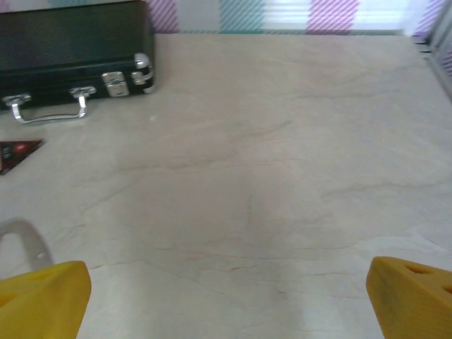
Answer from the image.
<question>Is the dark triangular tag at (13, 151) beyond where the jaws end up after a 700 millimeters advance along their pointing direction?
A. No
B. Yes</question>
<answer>A.</answer>
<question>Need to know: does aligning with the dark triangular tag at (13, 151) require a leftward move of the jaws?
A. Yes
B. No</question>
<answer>A.</answer>
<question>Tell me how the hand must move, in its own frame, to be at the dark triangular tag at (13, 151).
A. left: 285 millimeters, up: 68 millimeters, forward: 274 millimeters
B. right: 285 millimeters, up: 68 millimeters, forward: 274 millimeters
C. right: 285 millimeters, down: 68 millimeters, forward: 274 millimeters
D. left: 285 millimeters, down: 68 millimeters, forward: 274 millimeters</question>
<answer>D.</answer>
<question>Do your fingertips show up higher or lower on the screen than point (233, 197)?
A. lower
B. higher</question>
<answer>A.</answer>
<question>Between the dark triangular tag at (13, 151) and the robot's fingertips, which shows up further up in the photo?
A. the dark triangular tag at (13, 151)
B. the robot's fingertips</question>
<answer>A.</answer>
